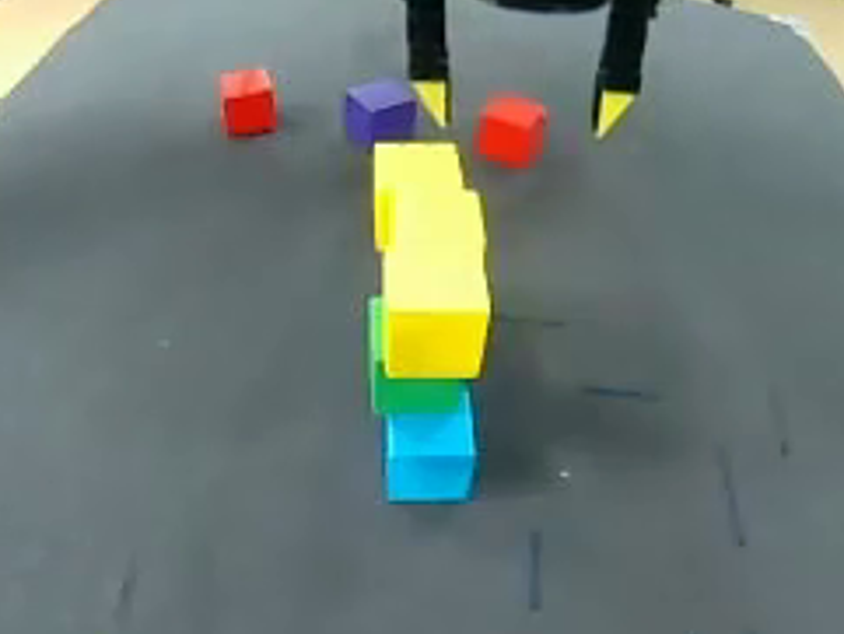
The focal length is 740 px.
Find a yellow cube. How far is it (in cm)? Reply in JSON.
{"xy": [436, 292], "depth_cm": 21.6}
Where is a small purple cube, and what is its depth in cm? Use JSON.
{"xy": [383, 110], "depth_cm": 38.9}
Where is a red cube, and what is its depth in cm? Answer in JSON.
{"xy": [250, 92], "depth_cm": 40.0}
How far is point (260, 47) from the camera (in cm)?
49.6
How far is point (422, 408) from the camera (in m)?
0.255
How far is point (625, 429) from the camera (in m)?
0.301
